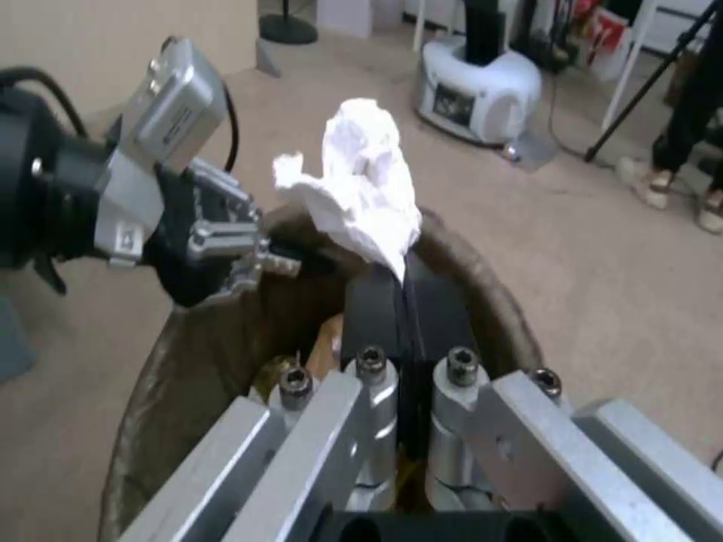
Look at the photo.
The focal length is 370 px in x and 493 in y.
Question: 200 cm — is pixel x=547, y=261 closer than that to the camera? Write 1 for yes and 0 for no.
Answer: 1

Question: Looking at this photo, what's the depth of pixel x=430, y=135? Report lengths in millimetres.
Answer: 1576 mm.

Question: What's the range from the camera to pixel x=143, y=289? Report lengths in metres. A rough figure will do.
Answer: 0.85 m.

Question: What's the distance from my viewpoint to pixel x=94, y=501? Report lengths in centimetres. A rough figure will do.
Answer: 56 cm.

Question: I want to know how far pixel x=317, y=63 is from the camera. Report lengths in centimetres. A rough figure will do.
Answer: 194 cm.

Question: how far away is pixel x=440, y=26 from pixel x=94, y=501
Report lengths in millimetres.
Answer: 2667 mm.

